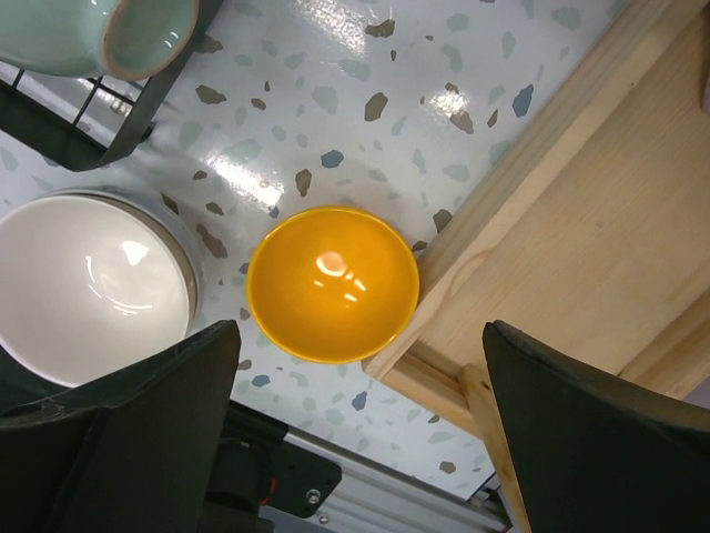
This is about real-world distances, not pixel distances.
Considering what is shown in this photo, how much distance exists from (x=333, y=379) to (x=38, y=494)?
12.78 inches

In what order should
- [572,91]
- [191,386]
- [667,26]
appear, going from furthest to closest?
1. [572,91]
2. [667,26]
3. [191,386]

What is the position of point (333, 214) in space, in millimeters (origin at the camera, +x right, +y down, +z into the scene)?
(-19, -36, 270)

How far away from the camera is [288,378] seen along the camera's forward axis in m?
0.375

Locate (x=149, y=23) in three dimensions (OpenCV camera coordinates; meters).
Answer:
(-0.093, -0.108, 0.187)

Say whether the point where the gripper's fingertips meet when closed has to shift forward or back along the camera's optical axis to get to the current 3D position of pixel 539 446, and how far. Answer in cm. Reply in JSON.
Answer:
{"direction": "back", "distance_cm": 4.8}

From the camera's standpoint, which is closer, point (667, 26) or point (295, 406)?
point (667, 26)

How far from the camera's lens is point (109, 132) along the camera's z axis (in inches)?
11.32

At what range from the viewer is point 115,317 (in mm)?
298

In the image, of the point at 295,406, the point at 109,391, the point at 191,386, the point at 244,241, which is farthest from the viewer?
the point at 295,406

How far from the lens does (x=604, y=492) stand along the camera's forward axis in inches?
2.90

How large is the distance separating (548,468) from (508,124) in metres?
0.263

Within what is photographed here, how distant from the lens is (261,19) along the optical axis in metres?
0.270

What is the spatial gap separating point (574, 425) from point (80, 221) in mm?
274

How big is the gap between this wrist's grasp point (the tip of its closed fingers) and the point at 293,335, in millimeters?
162

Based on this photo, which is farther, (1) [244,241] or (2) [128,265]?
(1) [244,241]

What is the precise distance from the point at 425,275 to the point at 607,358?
202mm

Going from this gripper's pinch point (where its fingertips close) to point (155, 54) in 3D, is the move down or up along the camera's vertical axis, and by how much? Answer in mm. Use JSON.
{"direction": "up", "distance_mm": 119}

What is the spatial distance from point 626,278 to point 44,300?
0.424m

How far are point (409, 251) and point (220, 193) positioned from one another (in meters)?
0.142

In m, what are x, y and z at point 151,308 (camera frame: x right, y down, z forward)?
(-0.148, 0.024, 0.301)

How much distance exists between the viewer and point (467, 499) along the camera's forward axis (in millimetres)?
451

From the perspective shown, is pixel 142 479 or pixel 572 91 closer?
pixel 142 479

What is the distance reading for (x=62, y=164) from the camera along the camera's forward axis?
0.242 m

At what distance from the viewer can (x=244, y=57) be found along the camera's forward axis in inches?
10.91

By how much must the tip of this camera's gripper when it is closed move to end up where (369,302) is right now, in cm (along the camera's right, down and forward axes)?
(0.6, 0.3, 16.5)

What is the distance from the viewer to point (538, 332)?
0.370m
